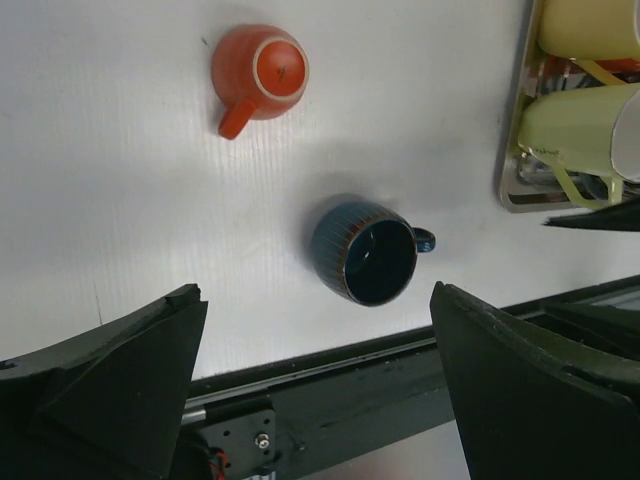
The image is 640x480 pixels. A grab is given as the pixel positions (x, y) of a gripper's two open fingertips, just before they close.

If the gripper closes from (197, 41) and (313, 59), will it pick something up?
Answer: Yes

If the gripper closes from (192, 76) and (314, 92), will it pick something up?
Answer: Yes

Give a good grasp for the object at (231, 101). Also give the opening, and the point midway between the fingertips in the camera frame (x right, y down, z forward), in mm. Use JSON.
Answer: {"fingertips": [[195, 78], [313, 89]], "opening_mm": 83, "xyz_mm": [-44, -111, 268]}

